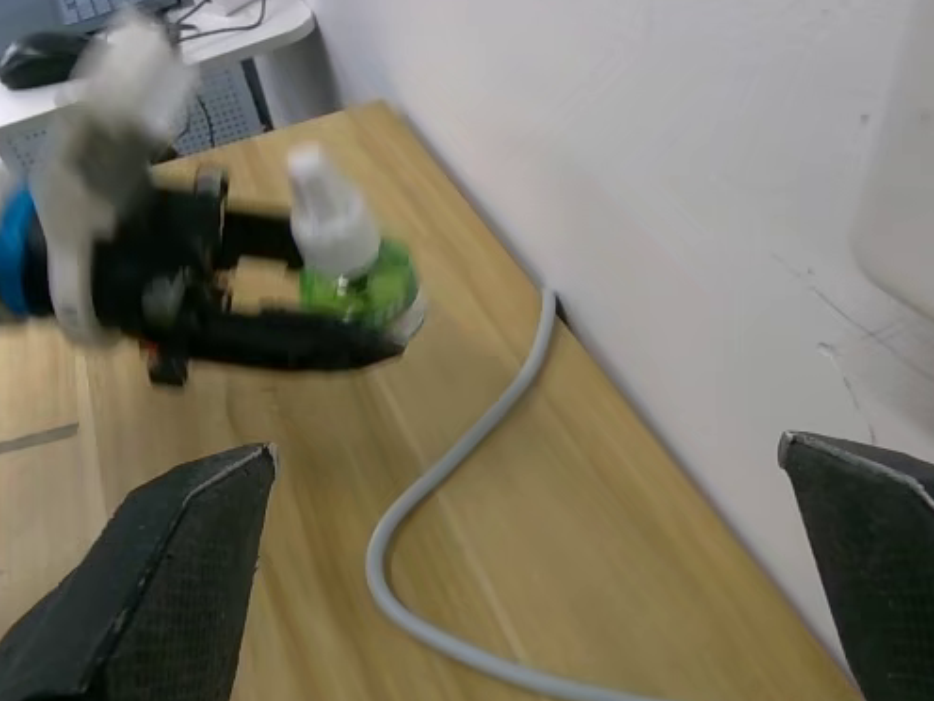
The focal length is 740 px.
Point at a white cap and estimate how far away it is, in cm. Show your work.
Pixel: (338, 236)
Edge pixels: (293, 150), (356, 274)
Apparent size = sqrt((356 - 293)^2 + (274 - 150)^2) = 139 px
Actual size: about 5.6 cm
Distance from the camera = focal length * actual size / apparent size = 740 * 5.6 / 139 = 29.8 cm
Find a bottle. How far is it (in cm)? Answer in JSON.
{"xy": [358, 274], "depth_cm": 31.5}
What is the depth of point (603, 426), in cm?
35.4
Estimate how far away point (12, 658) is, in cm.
6.0
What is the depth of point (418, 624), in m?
0.294
